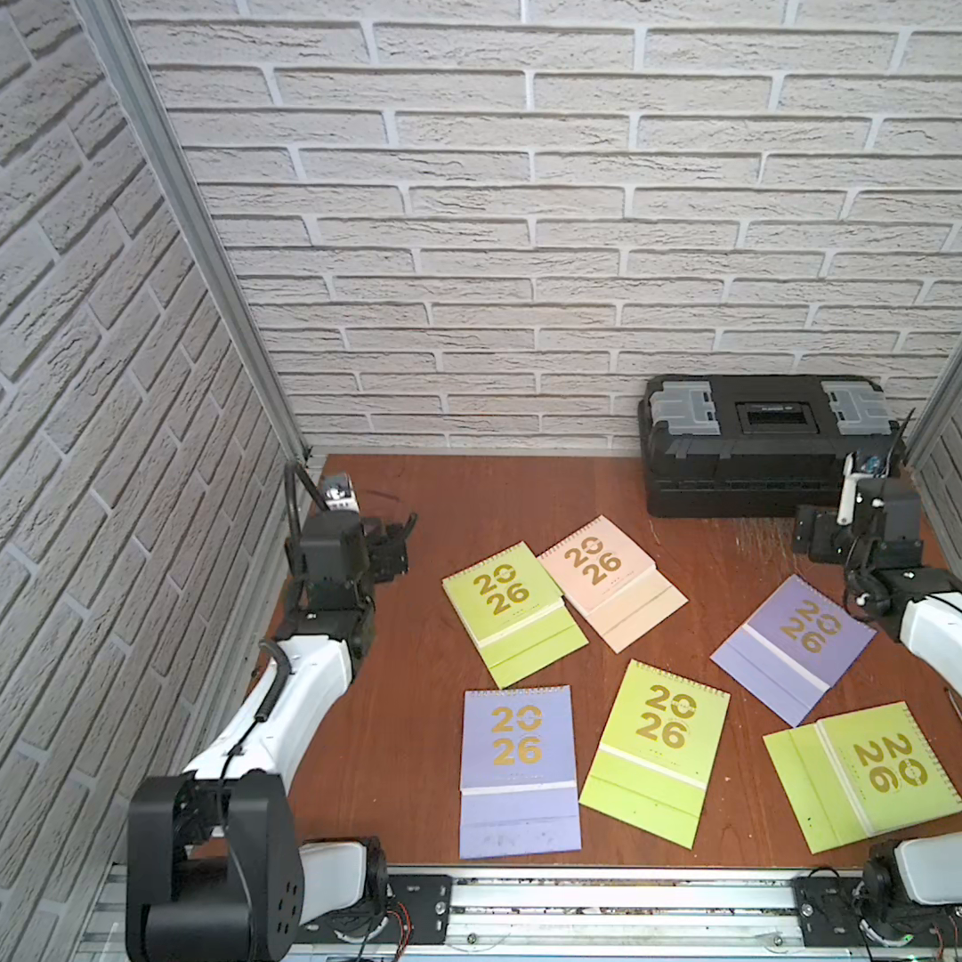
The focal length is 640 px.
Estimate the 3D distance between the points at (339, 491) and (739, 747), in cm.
62.2
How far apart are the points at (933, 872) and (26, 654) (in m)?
0.915
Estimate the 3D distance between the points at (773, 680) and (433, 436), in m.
0.757
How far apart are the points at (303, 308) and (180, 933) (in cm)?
89.2
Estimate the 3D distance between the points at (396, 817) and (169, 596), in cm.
43.1
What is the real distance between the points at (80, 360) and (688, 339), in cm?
84.3
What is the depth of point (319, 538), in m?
0.640
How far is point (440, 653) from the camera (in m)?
0.974
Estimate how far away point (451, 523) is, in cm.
113.8
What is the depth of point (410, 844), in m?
0.810
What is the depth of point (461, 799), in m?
0.832
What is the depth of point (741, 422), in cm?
103.6
